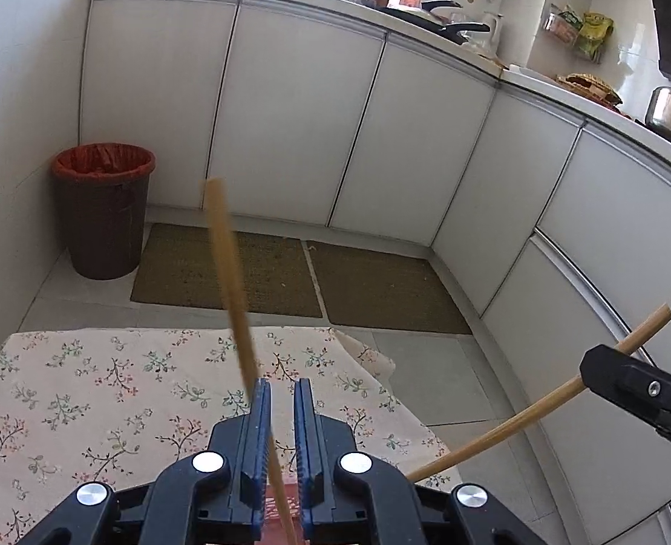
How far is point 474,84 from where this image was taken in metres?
0.997

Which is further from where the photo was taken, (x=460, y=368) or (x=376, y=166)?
(x=376, y=166)

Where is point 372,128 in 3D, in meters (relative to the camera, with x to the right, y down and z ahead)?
(0.116, -0.419, 1.033)

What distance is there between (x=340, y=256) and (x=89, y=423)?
1.007 m

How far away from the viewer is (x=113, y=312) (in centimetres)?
75.2

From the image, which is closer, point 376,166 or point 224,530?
point 224,530

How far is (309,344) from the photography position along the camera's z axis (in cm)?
48.8

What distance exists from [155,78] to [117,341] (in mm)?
753

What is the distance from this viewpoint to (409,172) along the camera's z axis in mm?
1143

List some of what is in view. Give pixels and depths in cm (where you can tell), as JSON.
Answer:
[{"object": "red liner", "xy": [103, 163], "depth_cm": 81.8}, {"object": "floral cloth", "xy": [91, 388], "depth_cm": 33.3}, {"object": "wooden chopstick", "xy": [234, 297]}, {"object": "white cabinets", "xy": [297, 109], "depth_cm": 95.4}]

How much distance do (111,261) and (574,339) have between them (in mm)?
1124

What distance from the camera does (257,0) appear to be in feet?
2.441

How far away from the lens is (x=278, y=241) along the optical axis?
3.939 ft

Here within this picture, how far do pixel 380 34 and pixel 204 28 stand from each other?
46.0 centimetres

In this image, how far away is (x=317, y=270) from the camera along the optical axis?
1.145m

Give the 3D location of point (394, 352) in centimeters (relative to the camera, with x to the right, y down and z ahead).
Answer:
(15.5, 20.6, 94.8)

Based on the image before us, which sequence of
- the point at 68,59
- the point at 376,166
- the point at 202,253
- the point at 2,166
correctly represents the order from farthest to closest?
the point at 376,166
the point at 202,253
the point at 68,59
the point at 2,166

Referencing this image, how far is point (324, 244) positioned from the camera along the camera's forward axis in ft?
4.206
